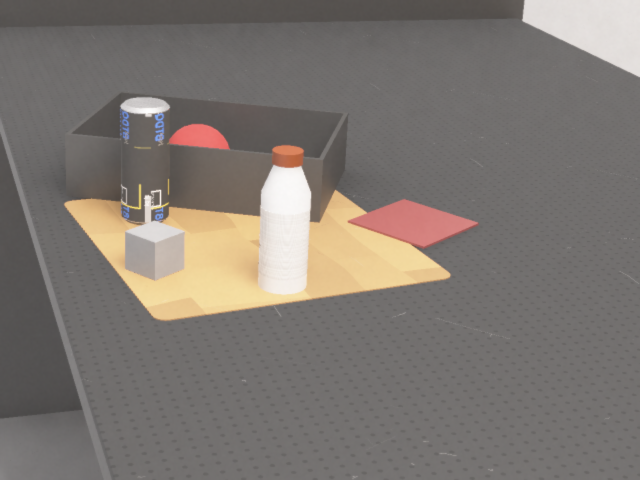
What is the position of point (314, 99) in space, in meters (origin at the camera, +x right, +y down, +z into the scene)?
(-0.008, -0.214, 1.943)

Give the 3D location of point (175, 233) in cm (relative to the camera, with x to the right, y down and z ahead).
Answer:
(-14.5, -0.7, 128.0)

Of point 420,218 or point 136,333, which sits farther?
point 420,218

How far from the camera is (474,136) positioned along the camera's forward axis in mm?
1803

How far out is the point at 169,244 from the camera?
4.182ft

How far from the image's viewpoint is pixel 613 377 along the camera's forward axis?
1.130 m

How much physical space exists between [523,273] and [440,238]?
0.114 meters

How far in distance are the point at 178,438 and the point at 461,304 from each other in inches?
14.80

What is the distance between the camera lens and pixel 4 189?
94.50 inches

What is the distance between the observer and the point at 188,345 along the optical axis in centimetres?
114.6

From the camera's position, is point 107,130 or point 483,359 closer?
point 483,359

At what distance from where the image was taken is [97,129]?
1559 millimetres

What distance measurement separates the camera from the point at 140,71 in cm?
204.7

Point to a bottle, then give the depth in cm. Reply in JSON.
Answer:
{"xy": [284, 224], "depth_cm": 123.1}

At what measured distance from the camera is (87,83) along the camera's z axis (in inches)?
77.25

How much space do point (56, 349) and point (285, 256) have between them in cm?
141.5

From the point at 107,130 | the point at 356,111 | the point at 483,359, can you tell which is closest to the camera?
the point at 483,359

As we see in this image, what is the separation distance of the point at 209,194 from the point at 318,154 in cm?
21.7

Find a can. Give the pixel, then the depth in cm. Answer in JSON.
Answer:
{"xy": [145, 160], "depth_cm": 138.1}
